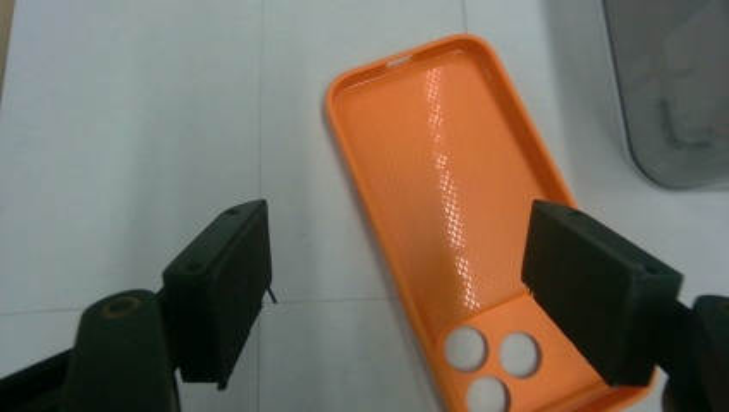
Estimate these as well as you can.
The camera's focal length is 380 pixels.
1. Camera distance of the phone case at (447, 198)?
15.4 cm
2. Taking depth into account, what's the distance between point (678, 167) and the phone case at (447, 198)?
10.0 cm
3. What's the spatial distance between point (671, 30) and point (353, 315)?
18.9 cm
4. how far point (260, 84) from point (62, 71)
8.5 cm
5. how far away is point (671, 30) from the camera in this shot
16.7 cm
